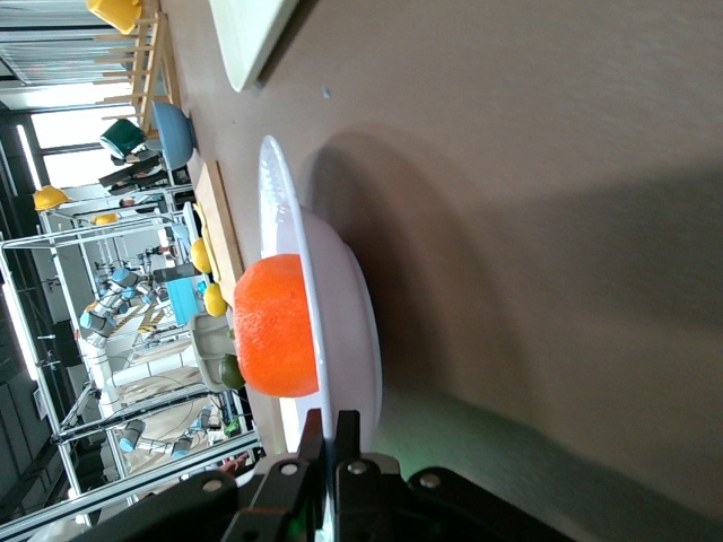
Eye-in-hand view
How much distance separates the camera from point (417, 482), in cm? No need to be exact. 11 centimetres.
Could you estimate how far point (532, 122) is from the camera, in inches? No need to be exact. 4 inches.
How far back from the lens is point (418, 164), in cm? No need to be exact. 16 centimetres.
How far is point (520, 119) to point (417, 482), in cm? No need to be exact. 10 centimetres.
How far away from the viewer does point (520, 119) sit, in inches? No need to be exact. 4 inches.
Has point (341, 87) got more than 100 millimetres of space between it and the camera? Yes.
